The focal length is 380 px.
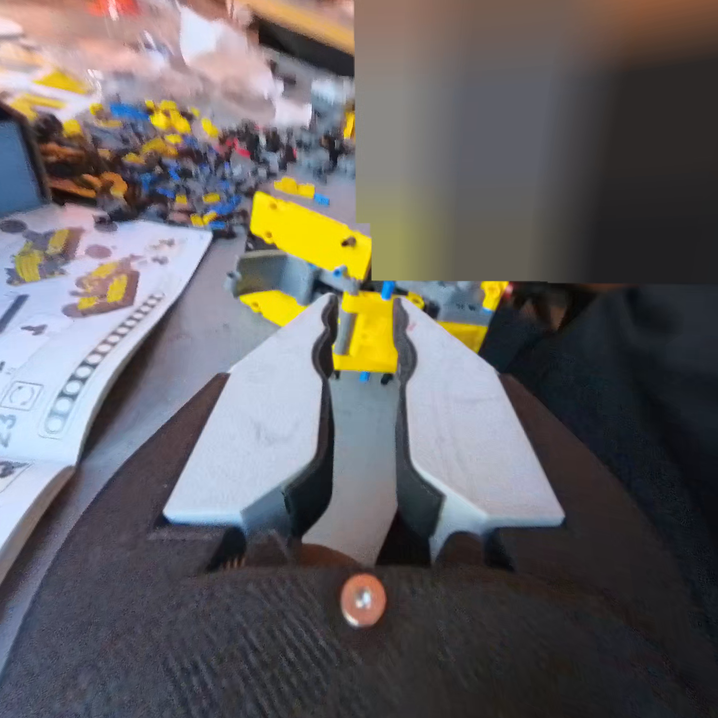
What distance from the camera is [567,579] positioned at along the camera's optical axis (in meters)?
0.057

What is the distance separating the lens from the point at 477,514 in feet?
0.214

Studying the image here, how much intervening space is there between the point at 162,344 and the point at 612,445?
26.5 cm

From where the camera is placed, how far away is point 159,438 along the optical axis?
0.260ft

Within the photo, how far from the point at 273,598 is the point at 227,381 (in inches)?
2.07

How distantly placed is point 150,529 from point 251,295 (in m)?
0.161

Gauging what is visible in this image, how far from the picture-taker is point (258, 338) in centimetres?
22.7

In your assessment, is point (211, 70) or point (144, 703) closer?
point (144, 703)

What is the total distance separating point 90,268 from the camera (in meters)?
0.228

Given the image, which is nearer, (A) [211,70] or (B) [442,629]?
(B) [442,629]

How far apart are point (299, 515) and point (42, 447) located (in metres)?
0.142

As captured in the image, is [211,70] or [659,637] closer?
[659,637]

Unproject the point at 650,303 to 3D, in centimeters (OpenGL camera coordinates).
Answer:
(18.6, 3.7, -23.7)

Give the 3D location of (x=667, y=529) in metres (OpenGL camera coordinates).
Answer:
(0.158, -0.086, -0.197)

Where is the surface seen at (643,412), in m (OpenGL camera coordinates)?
(0.165, -0.030, -0.220)

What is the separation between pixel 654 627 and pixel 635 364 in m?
0.226

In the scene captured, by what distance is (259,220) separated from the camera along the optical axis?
0.640 feet

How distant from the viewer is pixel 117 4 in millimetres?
431

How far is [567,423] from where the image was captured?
258mm

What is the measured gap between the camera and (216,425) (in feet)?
0.269

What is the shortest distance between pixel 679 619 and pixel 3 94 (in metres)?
0.552
